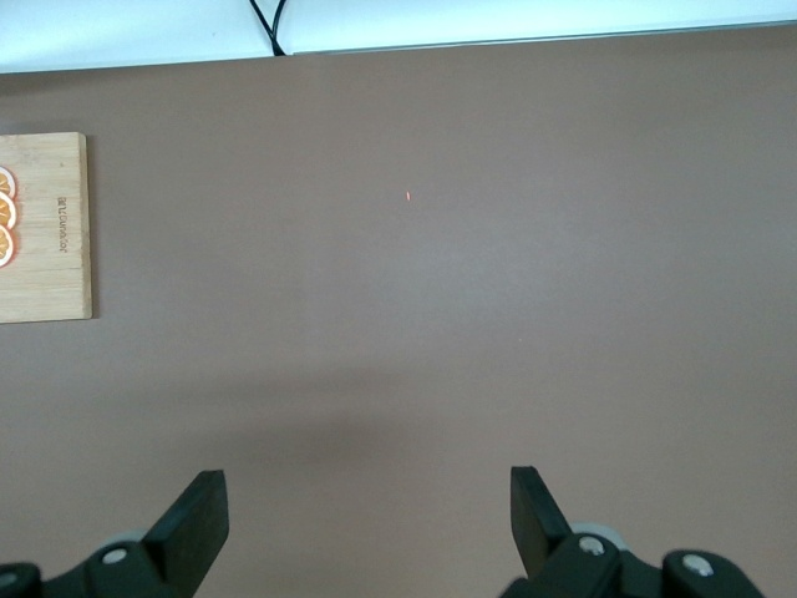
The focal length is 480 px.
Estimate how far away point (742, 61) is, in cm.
60.8
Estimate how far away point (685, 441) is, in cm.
59.4
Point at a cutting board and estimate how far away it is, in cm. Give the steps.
Pixel: (45, 264)
Opposite edges: (40, 134), (46, 318)
Apparent span = √((46 - 40)² + (318 - 134)²) = 184 px
Actual span ≈ 23.6 cm
Distance from the camera = focal length × actual span / apparent span = 480 × 23.6 / 184 = 61.6 cm
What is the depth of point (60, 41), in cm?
62.7
